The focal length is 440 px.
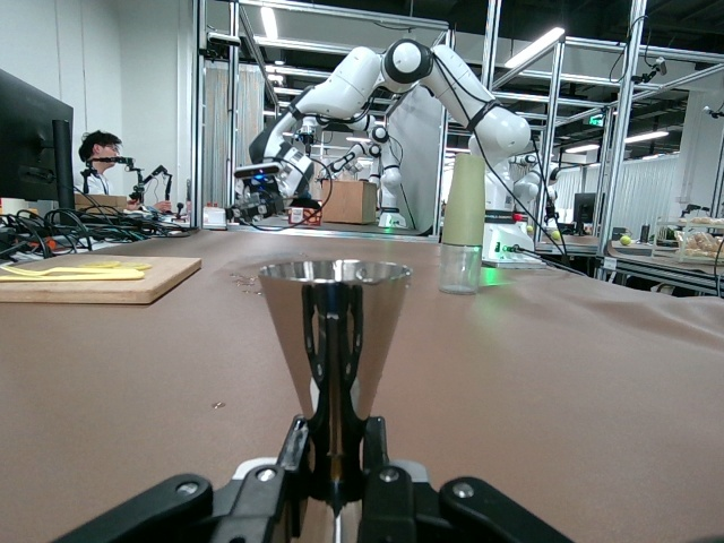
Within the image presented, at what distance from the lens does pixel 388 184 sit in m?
3.098

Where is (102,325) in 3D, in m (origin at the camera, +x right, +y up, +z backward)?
(-0.270, -0.050, -0.447)

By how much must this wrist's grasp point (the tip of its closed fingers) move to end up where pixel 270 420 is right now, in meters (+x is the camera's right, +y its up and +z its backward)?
(-0.049, -0.029, -0.111)

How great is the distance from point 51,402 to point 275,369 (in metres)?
0.152

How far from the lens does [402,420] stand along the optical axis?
28.6cm

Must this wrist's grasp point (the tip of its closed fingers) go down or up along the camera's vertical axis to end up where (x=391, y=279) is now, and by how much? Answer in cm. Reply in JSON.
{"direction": "up", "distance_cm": 6.1}

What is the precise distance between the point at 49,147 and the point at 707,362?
1554 millimetres

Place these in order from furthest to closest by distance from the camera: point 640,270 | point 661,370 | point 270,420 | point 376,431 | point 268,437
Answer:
point 640,270
point 661,370
point 270,420
point 268,437
point 376,431

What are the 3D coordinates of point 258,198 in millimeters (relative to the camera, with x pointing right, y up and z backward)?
(-234, 169, -955)

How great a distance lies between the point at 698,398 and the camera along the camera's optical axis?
1.150ft

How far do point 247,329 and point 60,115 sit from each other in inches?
50.12

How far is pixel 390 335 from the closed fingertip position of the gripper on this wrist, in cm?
6.0

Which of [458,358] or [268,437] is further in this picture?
[458,358]

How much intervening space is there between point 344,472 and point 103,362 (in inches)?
11.74

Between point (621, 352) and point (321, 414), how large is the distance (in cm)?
44.8

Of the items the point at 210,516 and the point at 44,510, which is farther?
the point at 44,510

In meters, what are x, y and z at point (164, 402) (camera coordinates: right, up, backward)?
(-0.133, -0.084, -0.289)

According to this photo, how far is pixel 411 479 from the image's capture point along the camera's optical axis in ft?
0.384

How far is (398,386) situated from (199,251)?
0.904m

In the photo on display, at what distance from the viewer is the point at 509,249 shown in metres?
1.185

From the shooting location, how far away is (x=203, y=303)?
563mm

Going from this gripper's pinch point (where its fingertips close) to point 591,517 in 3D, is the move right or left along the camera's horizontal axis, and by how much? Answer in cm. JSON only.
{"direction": "right", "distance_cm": 11.5}

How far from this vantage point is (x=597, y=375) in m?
0.394

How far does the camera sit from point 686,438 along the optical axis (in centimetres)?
28.4

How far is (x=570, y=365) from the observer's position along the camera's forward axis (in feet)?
1.358

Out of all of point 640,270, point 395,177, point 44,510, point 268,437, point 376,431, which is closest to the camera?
point 376,431

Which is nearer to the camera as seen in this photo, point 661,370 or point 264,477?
point 264,477
